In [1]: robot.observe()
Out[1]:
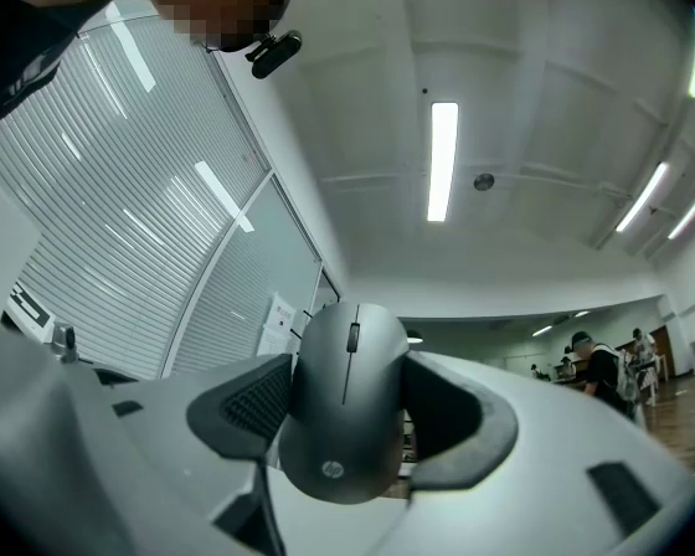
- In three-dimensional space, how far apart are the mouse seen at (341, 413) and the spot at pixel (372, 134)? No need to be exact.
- ~8 ft
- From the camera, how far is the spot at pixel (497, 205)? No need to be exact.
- ~8 ft
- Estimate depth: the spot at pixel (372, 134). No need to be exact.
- ~6 ft
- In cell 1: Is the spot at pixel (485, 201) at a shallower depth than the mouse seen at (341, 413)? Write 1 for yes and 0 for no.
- 0
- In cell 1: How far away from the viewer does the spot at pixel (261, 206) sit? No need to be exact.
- ~4 ft
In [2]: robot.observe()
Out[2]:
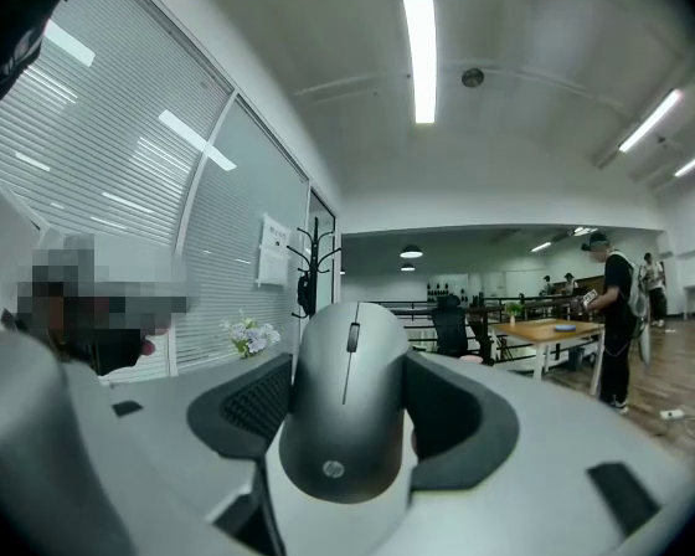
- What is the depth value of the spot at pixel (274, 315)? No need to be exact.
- ~4 ft
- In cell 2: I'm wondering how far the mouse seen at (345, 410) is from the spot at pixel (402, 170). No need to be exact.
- ~11 ft
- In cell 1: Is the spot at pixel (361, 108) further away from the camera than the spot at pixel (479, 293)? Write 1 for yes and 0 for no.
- 0
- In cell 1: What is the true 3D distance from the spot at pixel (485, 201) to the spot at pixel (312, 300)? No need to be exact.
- ~9 ft
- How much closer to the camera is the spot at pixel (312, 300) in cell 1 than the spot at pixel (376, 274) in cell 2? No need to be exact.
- 12 ft
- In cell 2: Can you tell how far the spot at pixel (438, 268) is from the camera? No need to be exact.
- ~16 ft
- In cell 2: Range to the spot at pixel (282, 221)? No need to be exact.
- ~4 ft
